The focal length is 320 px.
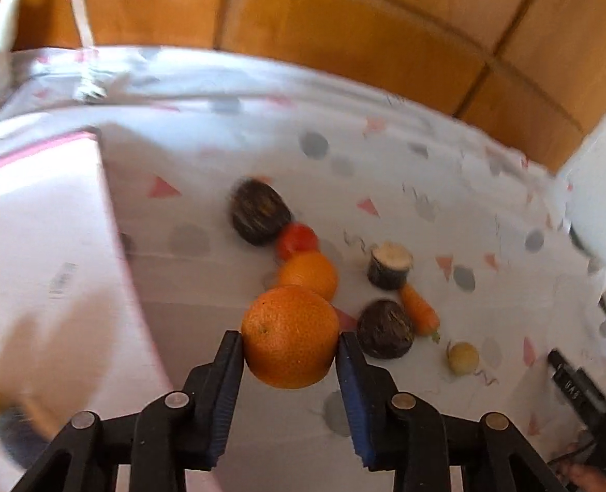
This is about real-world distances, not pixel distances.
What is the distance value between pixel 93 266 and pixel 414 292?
23.5 centimetres

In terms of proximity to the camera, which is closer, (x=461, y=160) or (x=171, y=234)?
(x=171, y=234)

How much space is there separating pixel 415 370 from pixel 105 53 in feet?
1.56

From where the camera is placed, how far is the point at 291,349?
106mm

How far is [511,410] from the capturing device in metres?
0.21

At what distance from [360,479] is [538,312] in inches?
11.66

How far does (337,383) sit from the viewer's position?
0.19 m

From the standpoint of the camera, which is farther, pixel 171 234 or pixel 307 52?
pixel 307 52

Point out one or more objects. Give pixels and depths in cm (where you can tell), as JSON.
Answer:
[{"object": "carrot", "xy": [418, 304], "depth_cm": 22.9}, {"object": "pink-rimmed tray", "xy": [99, 185]}, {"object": "orange", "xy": [289, 336], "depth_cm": 10.7}, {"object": "tomato", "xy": [297, 240], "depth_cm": 21.8}, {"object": "patterned tablecloth", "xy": [395, 164], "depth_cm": 34.2}]

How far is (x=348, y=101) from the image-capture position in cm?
36.9

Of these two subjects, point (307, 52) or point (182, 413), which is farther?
point (307, 52)

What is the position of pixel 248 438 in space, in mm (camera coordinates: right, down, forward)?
(-29, 106, 150)

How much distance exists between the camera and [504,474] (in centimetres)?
4.6

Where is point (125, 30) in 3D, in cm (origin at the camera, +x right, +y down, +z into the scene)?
(-22.2, -28.1, 29.0)

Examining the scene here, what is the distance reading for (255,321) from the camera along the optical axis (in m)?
0.11

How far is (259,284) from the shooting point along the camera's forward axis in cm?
21.3

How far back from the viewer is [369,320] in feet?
0.66

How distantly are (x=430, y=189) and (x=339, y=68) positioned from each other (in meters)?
0.21
